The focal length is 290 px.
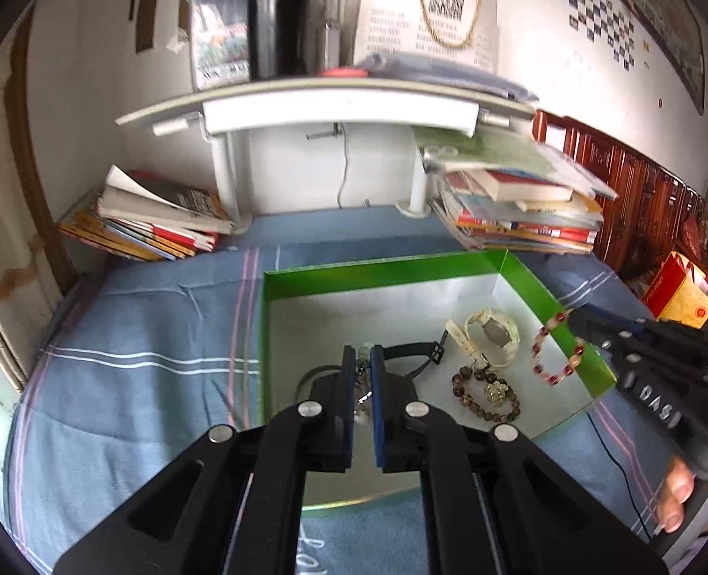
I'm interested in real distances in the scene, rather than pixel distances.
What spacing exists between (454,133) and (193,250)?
0.431 metres

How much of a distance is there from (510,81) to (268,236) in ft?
1.426

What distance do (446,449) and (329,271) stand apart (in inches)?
8.79

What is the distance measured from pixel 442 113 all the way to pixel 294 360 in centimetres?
27.0

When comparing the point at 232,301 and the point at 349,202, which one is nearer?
the point at 232,301

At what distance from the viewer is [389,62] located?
0.229 meters

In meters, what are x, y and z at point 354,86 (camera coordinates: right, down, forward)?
(0.000, -0.165, 0.196)

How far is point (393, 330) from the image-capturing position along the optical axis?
1.001 feet

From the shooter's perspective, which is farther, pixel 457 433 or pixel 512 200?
pixel 512 200

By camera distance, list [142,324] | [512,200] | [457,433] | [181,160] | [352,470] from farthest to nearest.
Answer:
[181,160] > [512,200] > [142,324] > [352,470] > [457,433]

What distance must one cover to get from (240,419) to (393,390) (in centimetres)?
19.0

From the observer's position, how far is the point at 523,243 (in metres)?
0.409

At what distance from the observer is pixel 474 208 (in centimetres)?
36.2

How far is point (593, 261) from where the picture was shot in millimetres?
418

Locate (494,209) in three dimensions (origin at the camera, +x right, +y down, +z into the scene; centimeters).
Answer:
(19.8, -10.9, 36.0)

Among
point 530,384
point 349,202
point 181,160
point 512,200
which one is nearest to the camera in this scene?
point 530,384

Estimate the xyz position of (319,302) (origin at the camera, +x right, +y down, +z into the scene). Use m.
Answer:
(-0.035, 0.015, 0.292)

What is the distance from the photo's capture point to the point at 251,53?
206 millimetres

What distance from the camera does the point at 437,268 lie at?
0.297 m

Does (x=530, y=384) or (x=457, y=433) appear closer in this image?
(x=457, y=433)

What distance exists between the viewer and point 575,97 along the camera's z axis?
0.462 meters

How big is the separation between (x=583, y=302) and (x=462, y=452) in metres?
0.410

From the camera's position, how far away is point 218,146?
1.229ft
